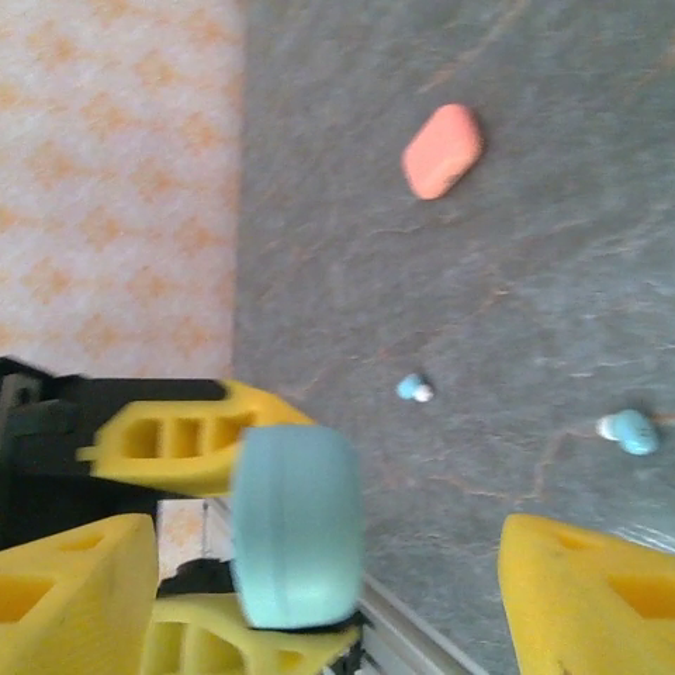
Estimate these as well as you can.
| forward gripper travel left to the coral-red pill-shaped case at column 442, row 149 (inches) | 12 |
